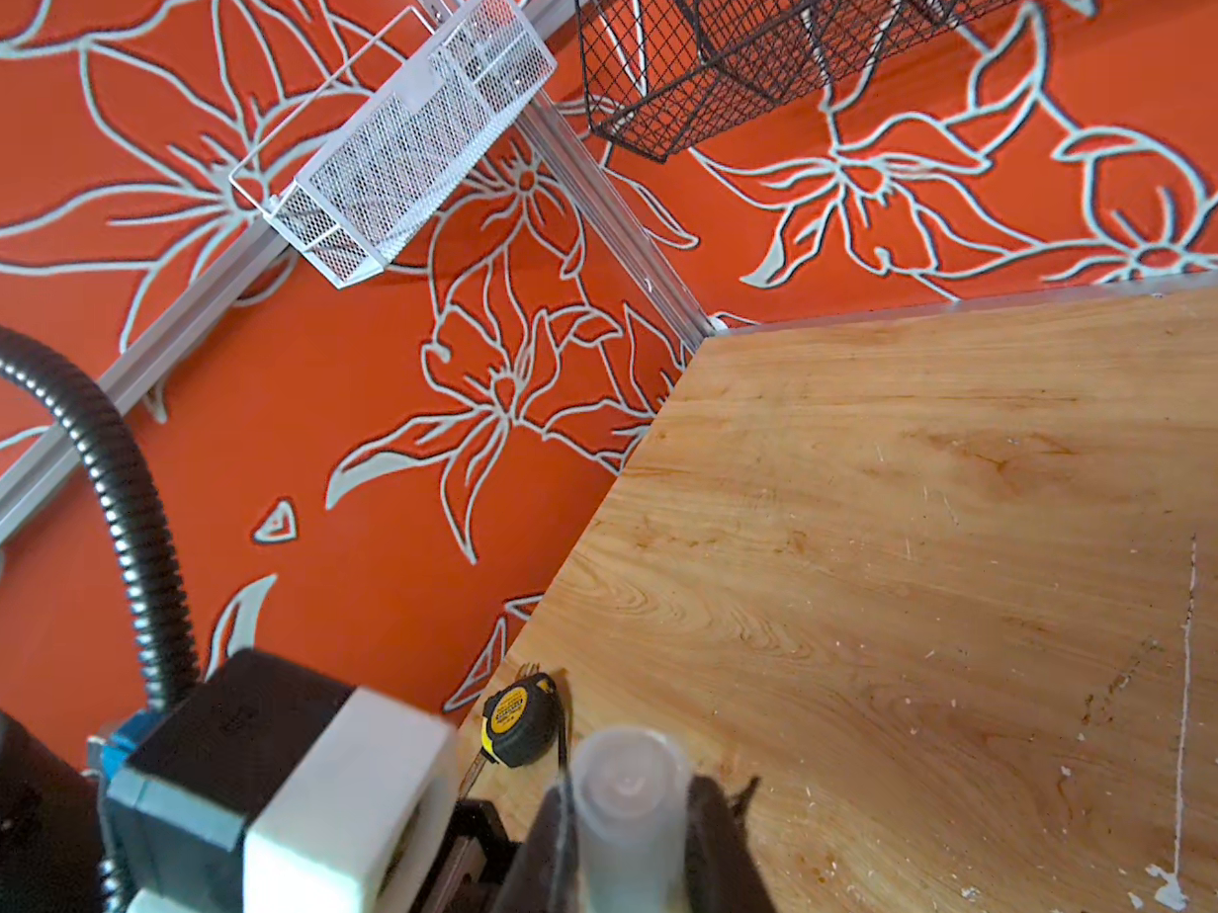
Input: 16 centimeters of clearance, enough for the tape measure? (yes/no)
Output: Yes
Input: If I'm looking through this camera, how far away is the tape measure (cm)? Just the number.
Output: 57.3
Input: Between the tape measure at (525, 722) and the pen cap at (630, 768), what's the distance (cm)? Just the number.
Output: 53.2
